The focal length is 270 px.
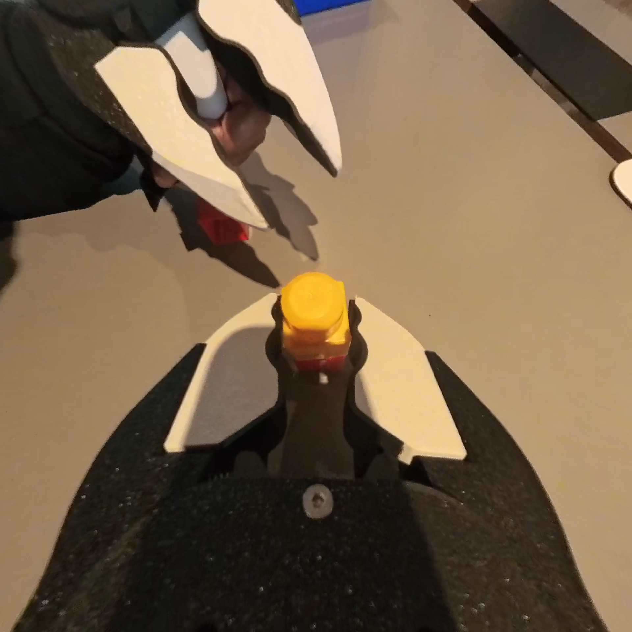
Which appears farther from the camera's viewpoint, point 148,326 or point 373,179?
point 373,179

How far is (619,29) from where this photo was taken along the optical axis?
33.1 cm

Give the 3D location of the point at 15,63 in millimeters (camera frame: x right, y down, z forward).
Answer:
(-203, -171, 179)

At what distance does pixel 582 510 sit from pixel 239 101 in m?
0.319

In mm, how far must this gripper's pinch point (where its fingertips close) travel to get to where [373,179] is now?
177

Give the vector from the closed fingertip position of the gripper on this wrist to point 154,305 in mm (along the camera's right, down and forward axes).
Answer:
(-131, 2, 73)

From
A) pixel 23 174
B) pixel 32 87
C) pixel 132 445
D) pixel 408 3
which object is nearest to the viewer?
pixel 132 445

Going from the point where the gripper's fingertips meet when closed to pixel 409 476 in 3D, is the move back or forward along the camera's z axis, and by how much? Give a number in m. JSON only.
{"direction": "back", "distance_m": 0.078}

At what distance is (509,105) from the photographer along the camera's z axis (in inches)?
11.33

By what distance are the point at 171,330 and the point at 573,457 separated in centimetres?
29.1

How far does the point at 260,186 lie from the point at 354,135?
0.381ft

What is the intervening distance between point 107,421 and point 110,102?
18.9 centimetres

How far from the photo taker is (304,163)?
268 millimetres

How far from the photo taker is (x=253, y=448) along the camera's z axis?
0.231ft

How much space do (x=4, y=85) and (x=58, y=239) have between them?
4.30 inches

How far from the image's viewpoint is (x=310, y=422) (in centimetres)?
18.1

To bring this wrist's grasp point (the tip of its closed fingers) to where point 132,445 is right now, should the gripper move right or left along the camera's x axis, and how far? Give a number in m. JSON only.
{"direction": "left", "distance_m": 0.041}

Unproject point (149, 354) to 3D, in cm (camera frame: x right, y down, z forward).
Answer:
(-12.6, 2.9, 20.2)

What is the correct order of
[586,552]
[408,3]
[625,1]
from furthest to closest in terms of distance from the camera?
[625,1] > [408,3] > [586,552]

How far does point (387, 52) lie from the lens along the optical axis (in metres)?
0.330

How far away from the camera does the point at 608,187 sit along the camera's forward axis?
0.243 m

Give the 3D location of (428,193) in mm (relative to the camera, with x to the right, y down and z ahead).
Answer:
(105, -115, 249)

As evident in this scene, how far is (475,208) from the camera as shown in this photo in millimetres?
240

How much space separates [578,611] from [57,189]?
1.206 feet

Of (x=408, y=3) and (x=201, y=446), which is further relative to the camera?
(x=408, y=3)

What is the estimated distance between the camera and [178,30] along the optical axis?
12.3 centimetres

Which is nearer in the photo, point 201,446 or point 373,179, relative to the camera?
point 201,446
